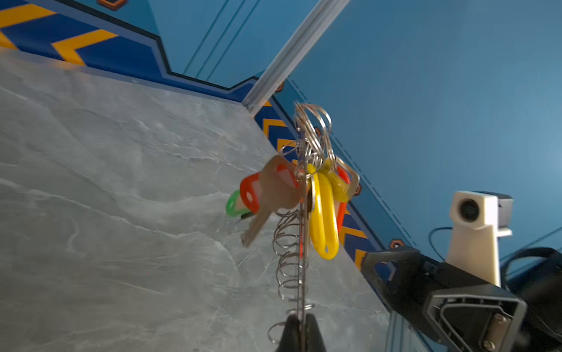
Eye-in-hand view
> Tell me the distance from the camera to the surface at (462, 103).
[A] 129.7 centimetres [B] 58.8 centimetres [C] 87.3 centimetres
B
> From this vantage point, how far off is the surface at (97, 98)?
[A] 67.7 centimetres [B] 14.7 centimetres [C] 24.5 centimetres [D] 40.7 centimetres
D
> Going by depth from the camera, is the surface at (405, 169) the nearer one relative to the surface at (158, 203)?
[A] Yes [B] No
B
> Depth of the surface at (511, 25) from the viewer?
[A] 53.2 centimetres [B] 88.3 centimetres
A
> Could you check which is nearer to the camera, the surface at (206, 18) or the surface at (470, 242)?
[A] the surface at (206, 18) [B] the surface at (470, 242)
B
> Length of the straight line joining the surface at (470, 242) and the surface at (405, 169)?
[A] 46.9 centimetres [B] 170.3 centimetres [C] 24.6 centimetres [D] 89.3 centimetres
A
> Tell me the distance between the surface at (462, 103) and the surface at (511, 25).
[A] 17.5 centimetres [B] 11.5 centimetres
A
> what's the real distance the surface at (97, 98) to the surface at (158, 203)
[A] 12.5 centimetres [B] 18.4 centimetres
B
